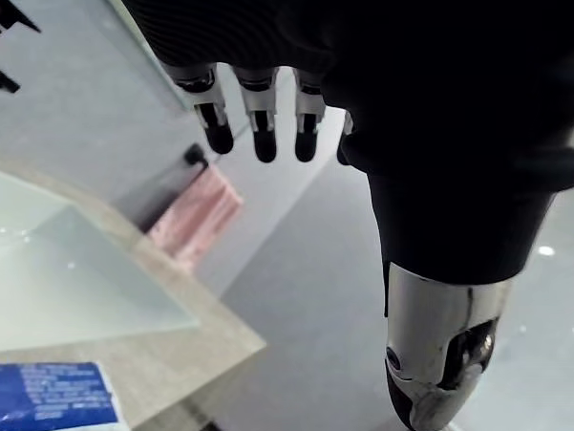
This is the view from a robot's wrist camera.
**Question:** Which one's further back, the spot at pixel (271, 138) or the spot at pixel (547, 389)?
**Answer:** The spot at pixel (547, 389).

**Question:** If I'm looking through this camera, how far away is the spot at pixel (220, 97)?
**Answer:** 15.8 cm.

**Question:** Say the depth of the spot at pixel (358, 420).
**Answer:** 104.6 cm.

**Question:** How far is the spot at pixel (109, 134) from me, looking through this camera?
**Answer:** 60.8 cm.

**Question:** For the spot at pixel (268, 252) and the spot at pixel (44, 47), which is farther from the camera?
**Answer:** The spot at pixel (268, 252).

**Question:** Find the real distance, not the image one, between the spot at pixel (268, 252) and the spot at pixel (220, 97).
**Answer:** 113.5 cm.

